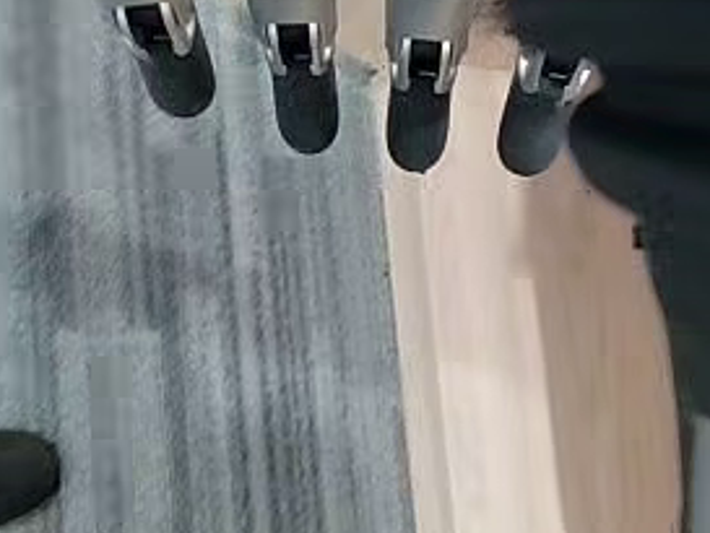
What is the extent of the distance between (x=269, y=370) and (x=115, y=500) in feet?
0.496

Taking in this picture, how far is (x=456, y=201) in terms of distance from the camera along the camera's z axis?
26.73 inches

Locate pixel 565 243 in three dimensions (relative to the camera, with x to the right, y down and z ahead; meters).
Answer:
(0.183, -0.018, 0.714)

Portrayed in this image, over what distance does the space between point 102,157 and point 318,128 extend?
1.508 ft

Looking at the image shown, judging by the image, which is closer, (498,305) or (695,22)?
(695,22)

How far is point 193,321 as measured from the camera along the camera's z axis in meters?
0.626

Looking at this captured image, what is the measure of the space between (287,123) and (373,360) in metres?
0.494

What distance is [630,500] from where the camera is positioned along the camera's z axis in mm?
683

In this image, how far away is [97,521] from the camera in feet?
1.855

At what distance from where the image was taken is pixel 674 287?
66 millimetres

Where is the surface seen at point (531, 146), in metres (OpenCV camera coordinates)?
(0.039, -0.025, 0.182)

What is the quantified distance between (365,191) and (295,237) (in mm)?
79

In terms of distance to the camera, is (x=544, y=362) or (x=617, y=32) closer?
(x=617, y=32)

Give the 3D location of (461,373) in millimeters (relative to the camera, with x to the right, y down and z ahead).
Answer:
(86, 86, 648)

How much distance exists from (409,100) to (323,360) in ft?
1.607

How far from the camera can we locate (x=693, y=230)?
6.0 cm

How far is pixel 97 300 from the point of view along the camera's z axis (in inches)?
23.61

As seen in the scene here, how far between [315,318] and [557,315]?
8.12 inches

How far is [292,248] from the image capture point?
0.674 m

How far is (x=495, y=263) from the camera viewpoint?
682 millimetres
